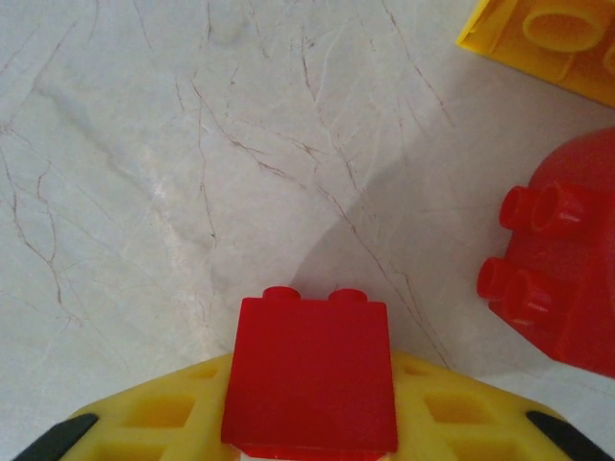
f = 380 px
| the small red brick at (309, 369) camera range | 7.1 cm |
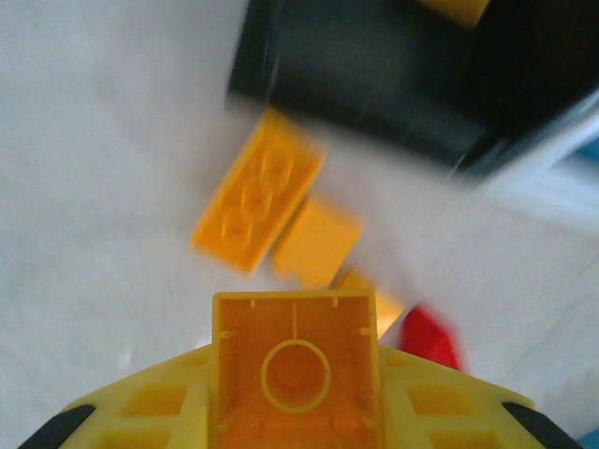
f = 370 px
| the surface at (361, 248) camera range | 20.1 cm |
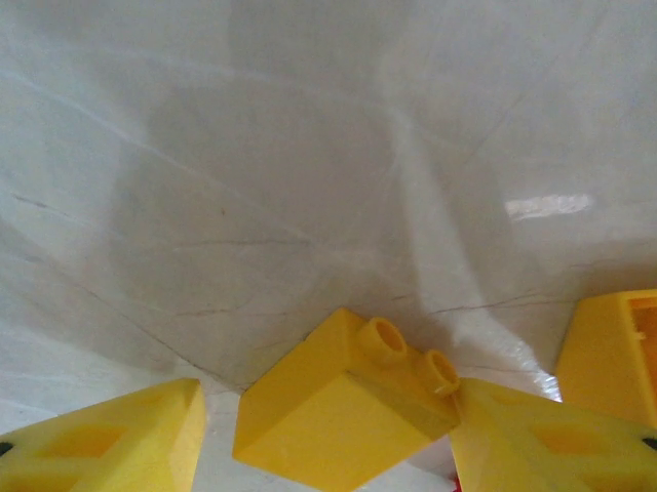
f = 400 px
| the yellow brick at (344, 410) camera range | 7.8 cm |
